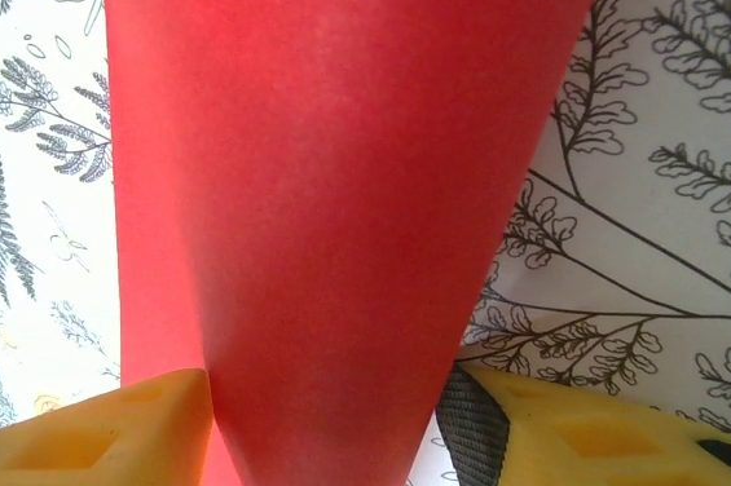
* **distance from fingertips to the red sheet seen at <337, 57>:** 6.1 cm.
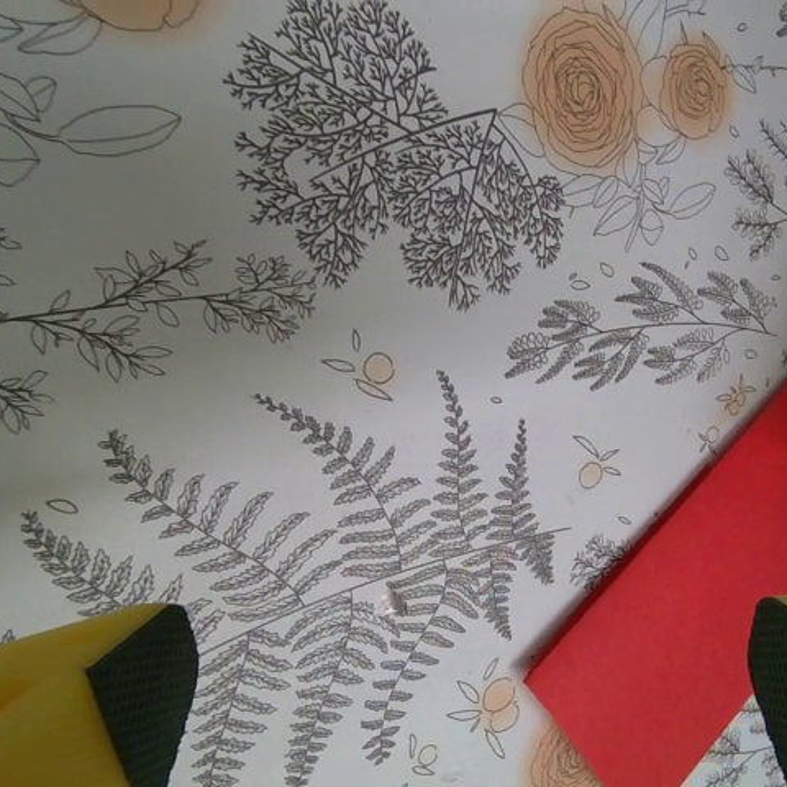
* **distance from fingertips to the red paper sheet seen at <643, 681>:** 13.6 cm.
